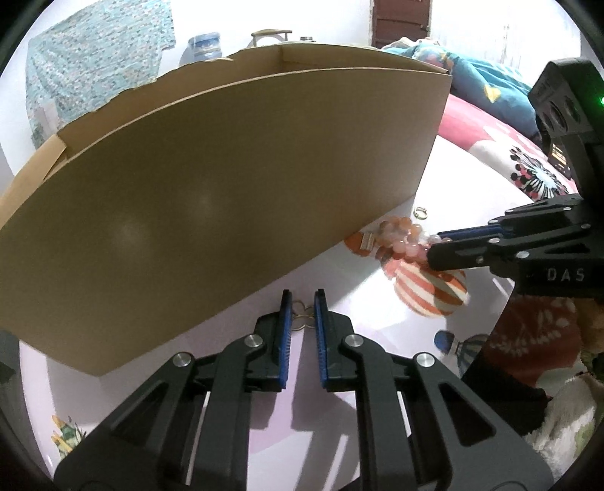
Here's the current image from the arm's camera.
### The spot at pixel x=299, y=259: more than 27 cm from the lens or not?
nope

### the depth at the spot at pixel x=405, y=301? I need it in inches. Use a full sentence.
The distance from the camera to the spot at pixel x=405, y=301 is 5.1 in.

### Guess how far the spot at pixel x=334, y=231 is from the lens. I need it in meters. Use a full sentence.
Relative to the camera, the spot at pixel x=334, y=231 sits at a depth of 0.143 m.

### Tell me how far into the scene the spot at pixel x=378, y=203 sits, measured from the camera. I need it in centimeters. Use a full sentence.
The distance between the lens and the spot at pixel x=378, y=203 is 15.4 cm.

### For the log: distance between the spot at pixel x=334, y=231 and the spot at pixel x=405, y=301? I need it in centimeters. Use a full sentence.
The distance separating the spot at pixel x=334, y=231 and the spot at pixel x=405, y=301 is roughly 6.3 cm.

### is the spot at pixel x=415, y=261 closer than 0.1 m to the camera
nope

